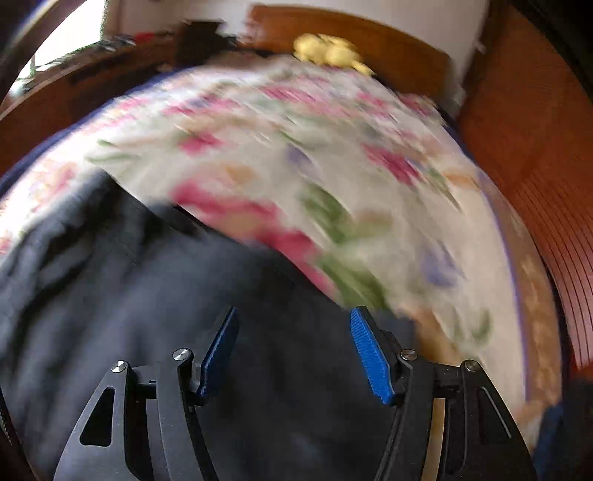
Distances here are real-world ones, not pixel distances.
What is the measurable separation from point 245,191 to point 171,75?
955 millimetres

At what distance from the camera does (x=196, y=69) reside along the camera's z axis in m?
0.78

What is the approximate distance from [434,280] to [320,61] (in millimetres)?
1306

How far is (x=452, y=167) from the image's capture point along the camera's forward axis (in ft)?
1.46

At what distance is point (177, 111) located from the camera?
0.45m

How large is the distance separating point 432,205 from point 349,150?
0.623 ft

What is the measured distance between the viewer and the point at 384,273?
254 mm

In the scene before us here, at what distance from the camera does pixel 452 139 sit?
71.5cm

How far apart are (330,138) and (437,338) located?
0.41m

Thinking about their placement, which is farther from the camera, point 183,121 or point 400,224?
point 183,121

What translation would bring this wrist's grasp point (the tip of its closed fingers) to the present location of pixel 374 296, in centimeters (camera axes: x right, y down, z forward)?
(8.2, 1.4, 10.6)

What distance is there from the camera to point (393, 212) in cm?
32.3

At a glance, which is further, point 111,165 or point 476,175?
point 476,175

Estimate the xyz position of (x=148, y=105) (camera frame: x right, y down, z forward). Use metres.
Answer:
(-0.452, -0.440, 0.483)

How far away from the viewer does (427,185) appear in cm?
38.9

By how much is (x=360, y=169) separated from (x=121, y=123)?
1.991 feet

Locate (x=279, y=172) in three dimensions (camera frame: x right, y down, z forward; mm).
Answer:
(-27, -114, 328)

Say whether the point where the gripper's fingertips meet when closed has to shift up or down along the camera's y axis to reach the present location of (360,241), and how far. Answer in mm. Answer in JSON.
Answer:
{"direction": "up", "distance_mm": 47}

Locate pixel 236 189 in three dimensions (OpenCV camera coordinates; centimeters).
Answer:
(-8.2, -8.0, 29.4)

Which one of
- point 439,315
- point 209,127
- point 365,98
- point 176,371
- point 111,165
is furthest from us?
point 365,98

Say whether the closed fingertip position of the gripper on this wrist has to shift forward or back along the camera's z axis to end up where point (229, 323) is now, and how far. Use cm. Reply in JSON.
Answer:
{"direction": "back", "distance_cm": 3.3}

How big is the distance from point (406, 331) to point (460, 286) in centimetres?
13.3

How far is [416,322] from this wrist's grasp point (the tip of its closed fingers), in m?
0.17

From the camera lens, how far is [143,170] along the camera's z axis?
0.958 ft

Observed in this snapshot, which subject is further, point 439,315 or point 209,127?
point 209,127

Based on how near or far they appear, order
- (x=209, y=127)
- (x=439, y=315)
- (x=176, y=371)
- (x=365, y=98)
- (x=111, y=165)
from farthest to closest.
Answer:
1. (x=365, y=98)
2. (x=209, y=127)
3. (x=111, y=165)
4. (x=439, y=315)
5. (x=176, y=371)

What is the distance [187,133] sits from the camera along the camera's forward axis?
0.37 meters
